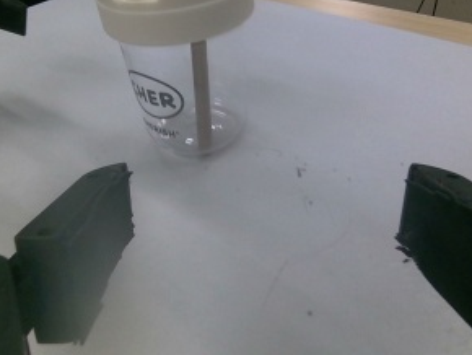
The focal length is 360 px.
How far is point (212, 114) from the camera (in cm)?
21.9
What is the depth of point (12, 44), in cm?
39.6
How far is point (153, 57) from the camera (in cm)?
18.1
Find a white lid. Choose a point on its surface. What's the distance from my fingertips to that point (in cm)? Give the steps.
Where the fingertips would meet: pixel (261, 179), depth: about 11.2 cm
White lid: pixel (168, 4), depth: about 15.6 cm
Ahead = object depth - fingertip depth = 15.6 - 11.2 = 4.4 cm
Right of the fingertips: about -3.8 cm
Down from the fingertips: about -7.5 cm
Straight-line distance = sqrt(ahead^2 + right^2 + down^2) = sqrt(4.4^2 + (-3.8)^2 + (-7.5)^2) = 9.5 cm
